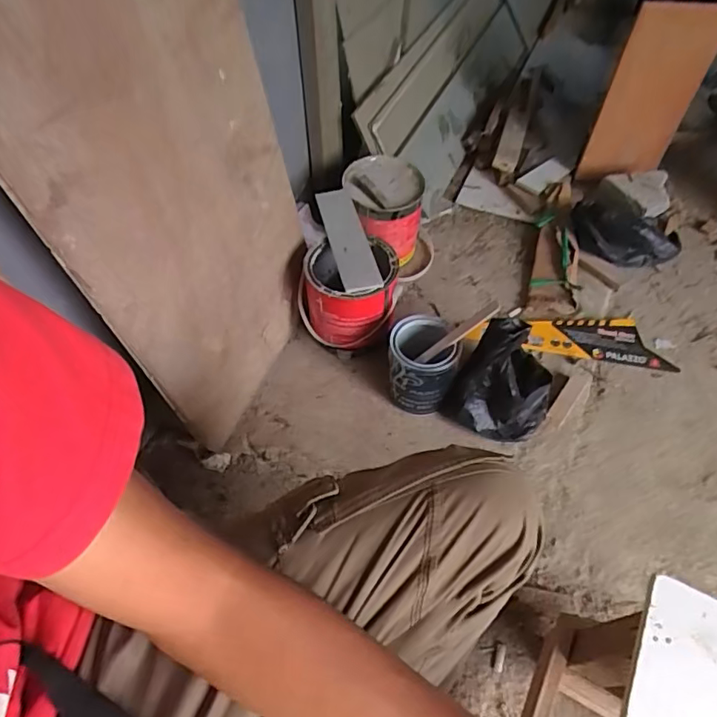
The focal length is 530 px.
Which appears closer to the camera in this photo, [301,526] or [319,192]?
[301,526]

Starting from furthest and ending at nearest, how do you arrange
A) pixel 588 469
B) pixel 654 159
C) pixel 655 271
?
pixel 654 159
pixel 655 271
pixel 588 469

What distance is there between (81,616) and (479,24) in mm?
1635

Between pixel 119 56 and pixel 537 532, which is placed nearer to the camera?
pixel 537 532

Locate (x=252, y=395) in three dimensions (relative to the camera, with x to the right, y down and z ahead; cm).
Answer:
(-17.6, 6.1, 88.5)

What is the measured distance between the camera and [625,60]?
945mm

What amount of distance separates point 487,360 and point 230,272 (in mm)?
401

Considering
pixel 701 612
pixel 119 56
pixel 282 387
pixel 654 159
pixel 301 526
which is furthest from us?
pixel 654 159

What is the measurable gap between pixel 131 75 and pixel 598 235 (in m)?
0.860

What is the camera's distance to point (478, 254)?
1089 millimetres

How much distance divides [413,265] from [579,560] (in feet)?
2.018

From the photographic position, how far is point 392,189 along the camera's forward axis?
0.980 metres

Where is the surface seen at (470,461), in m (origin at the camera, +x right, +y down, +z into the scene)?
(0.093, 0.085, 0.437)

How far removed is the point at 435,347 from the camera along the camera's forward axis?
32.50 inches

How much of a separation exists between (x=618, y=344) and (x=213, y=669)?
0.847 meters

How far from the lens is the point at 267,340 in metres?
0.894

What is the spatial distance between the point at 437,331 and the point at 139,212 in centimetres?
45.3

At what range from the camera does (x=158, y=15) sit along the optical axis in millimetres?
546

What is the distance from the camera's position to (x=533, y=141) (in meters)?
1.279

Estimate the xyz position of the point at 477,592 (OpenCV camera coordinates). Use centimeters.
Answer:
(9.1, 18.0, 40.6)

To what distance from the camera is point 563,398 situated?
0.862m

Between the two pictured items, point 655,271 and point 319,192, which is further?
point 655,271

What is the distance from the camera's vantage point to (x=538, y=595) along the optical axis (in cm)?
71.1
